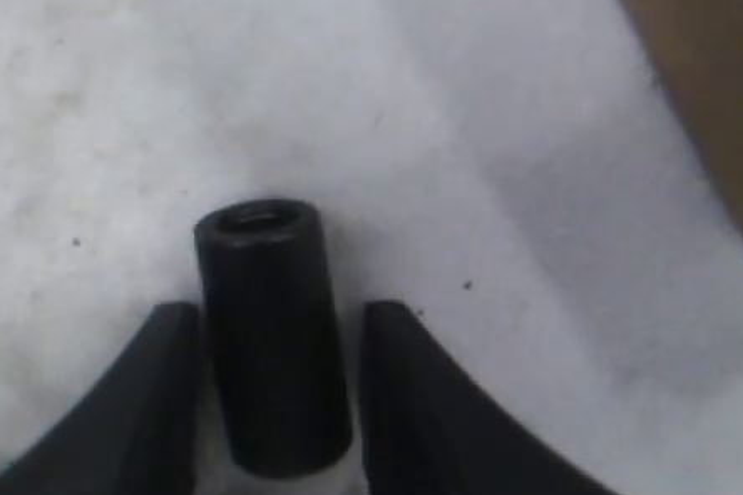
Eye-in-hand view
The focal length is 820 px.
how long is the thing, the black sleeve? Roughly 3.7 cm
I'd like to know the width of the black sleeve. Roughly 1.8 cm
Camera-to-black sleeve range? Roughly 10.5 cm
